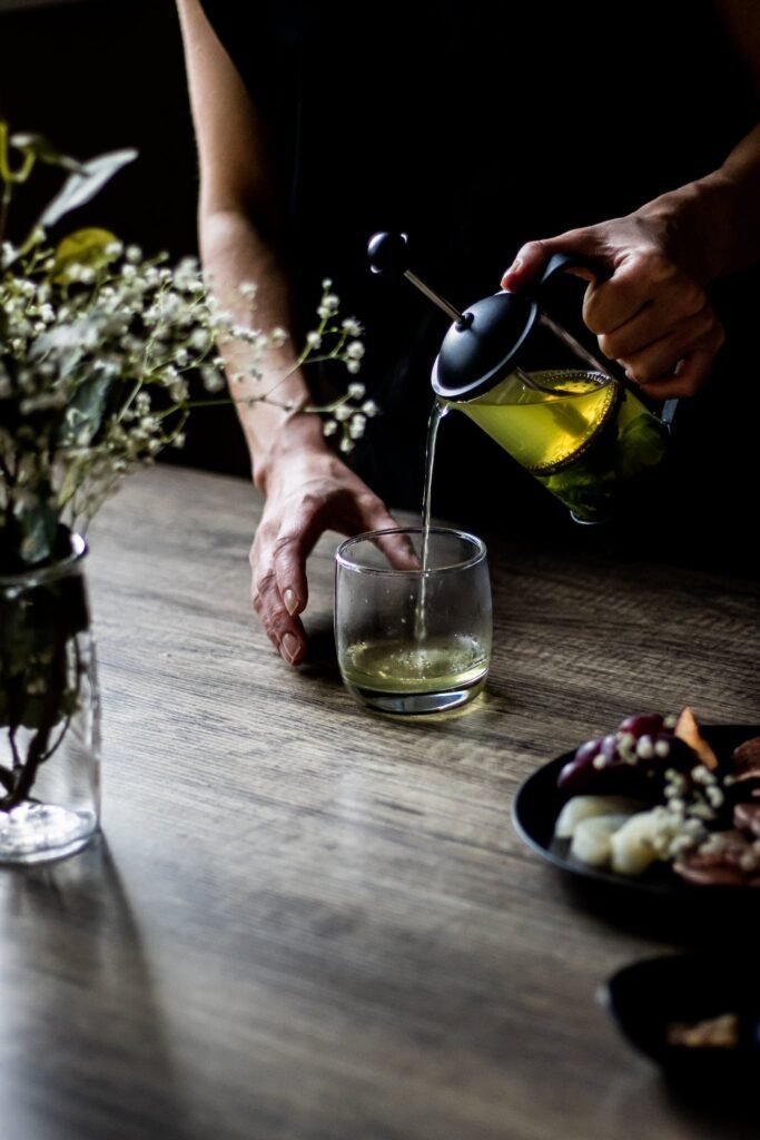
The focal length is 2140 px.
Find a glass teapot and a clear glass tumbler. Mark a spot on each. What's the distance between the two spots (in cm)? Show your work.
Glass teapot: at (540, 391), depth ≈ 106.7 cm
Clear glass tumbler: at (414, 618), depth ≈ 110.6 cm
Difference across the image ≈ 13.0 cm
Depth difference = 110.6 − 106.7 = 3.9 cm
Total distance = √(difference across the image² + depth difference²) = √(13.0² + 3.9²) = 13.6 cm
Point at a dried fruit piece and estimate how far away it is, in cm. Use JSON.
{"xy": [694, 737], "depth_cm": 98.5}
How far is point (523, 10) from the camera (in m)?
1.338
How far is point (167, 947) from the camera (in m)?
0.899
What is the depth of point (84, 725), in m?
0.967
